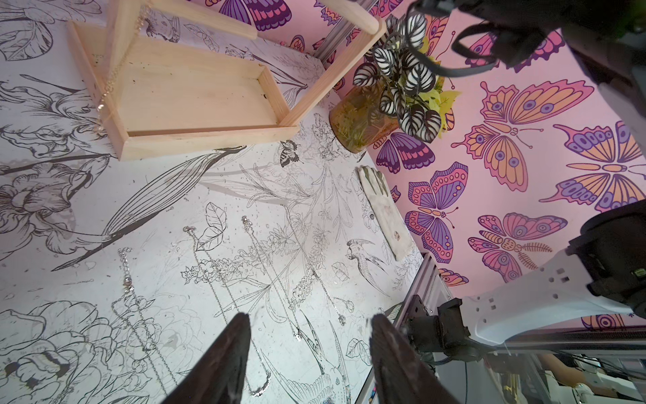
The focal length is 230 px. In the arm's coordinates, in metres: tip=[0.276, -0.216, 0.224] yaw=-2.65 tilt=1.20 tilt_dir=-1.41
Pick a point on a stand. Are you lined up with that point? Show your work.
Stand: pixel (195, 94)
Going straight down, the gripper lands at: (175, 349)
Offset right in the picture ≈ -0.076 m (measured parallel to the ground, though from here the point appears right of the landing spot)
Offset up in the picture ≈ 0.326 m
Picture right, in the arm's axes = (cos(yaw), sin(yaw)) = (cos(-2.65), sin(-2.65)) = (-0.882, -0.472)
Picture up, in the arm's axes = (-sin(yaw), cos(yaw)) = (0.472, -0.882)
Move = offset right × picture right + offset up × picture up = -0.076 × (-0.882, -0.472) + 0.326 × (0.472, -0.882) = (0.221, -0.252) m
Goal = tip + move = (0.276, -0.216) + (0.221, -0.252) = (0.497, -0.468) m
Length of the move = √(0.221² + (-0.252)²) = 0.335 m
Lined up (within 0.02 m)? 0.335 ≥ 0.02, so no
